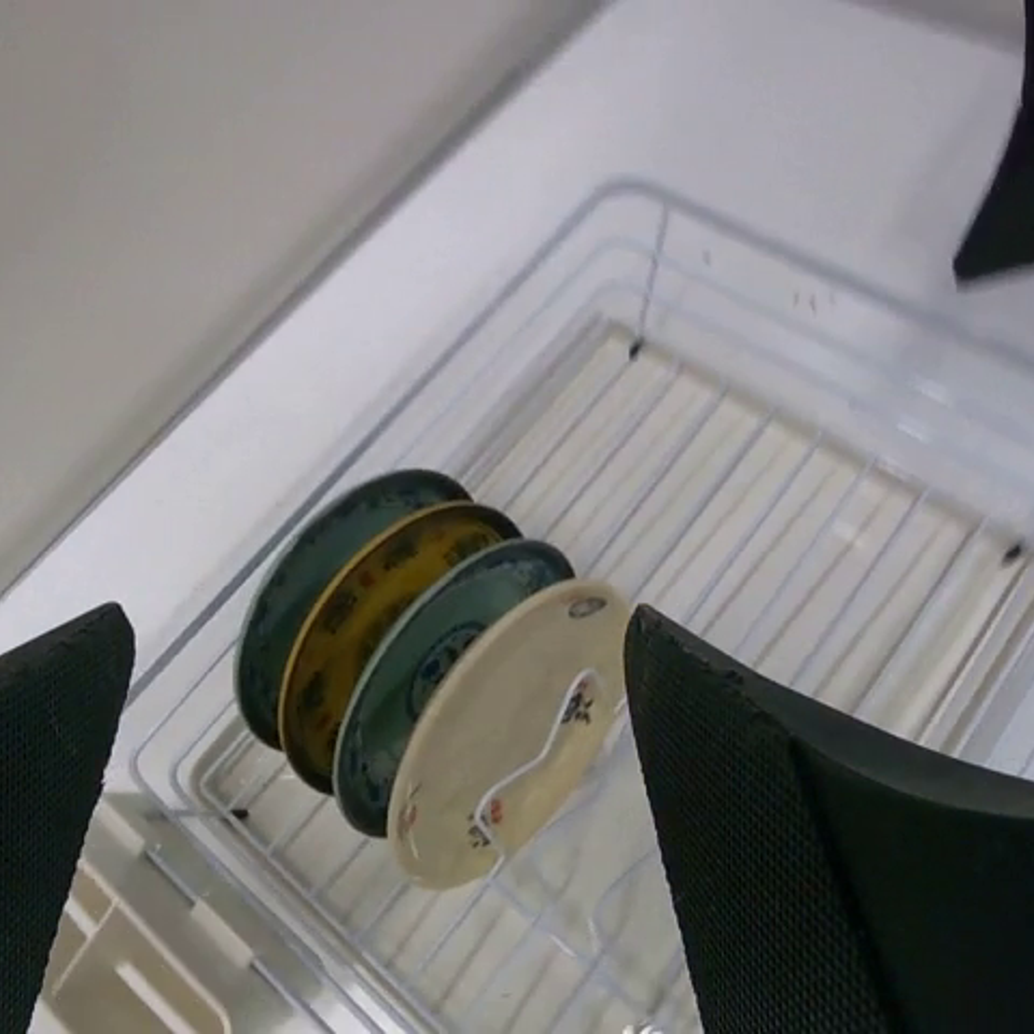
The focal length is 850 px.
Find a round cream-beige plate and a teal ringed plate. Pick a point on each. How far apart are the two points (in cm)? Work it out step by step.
Round cream-beige plate: pixel (522, 711), depth: about 36.3 cm
Teal ringed plate: pixel (393, 690), depth: about 33.8 cm
Difference in the image plane: about 5.7 cm
Depth difference = 36.3 - 33.8 = 2.5 cm
Straight-line distance = sqrt(difference in the image plane^2 + depth difference^2) = sqrt(5.7^2 + 2.5^2) = 6.2 cm
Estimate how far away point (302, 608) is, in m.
0.36
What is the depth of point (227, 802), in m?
0.46
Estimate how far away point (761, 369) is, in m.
0.55
